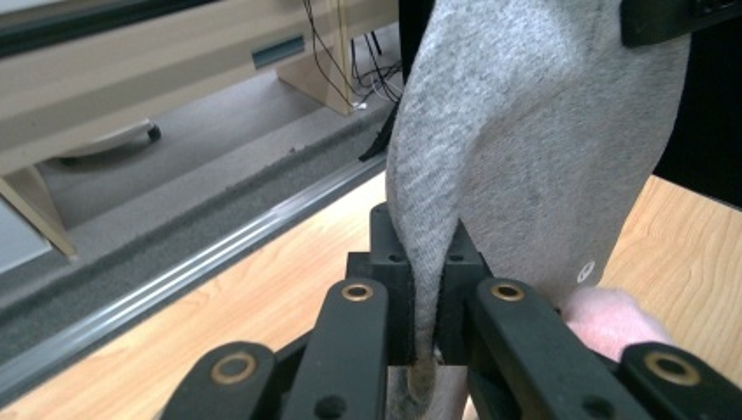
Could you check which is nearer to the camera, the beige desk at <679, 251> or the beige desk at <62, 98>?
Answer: The beige desk at <679, 251>.
